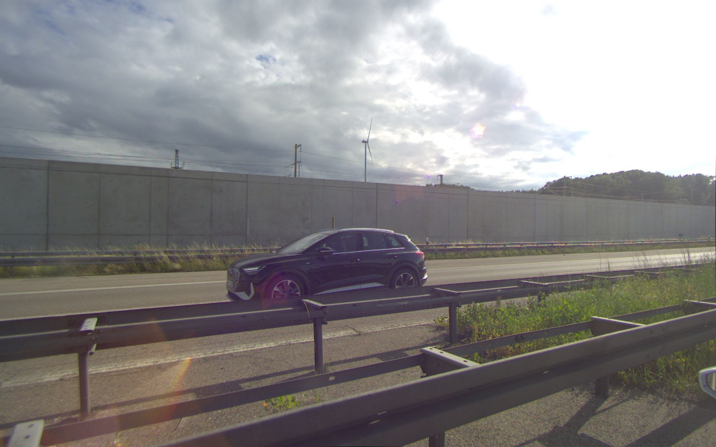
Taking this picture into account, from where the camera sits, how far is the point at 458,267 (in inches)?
362

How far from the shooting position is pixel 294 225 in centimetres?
2556

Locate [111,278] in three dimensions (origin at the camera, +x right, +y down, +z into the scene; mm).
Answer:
(-8211, 1647, 12081)

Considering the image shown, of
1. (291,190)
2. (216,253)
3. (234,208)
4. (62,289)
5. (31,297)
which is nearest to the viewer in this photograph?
(31,297)

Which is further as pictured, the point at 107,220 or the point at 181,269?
the point at 107,220

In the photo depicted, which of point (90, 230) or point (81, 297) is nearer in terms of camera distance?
point (81, 297)

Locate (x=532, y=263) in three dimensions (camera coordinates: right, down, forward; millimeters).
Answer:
(8385, 1735, 17895)

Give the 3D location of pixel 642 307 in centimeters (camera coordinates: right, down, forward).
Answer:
(372, 103, 484)

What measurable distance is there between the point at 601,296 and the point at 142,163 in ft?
74.5

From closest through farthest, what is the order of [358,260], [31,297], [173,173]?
[358,260]
[31,297]
[173,173]

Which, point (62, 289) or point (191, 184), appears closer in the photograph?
point (62, 289)

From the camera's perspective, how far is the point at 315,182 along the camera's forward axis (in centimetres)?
2631

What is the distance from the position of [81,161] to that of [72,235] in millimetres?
3779

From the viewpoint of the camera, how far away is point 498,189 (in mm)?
36326

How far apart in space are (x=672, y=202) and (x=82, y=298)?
240 ft

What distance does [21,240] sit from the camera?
1825cm

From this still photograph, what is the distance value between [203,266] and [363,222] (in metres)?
14.0

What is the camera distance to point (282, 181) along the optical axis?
2512 cm

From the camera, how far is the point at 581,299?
18.7 feet

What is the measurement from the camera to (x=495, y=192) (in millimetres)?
36035

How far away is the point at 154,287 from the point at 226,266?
291 inches

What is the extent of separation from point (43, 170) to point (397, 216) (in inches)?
880

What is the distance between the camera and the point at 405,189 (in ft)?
100
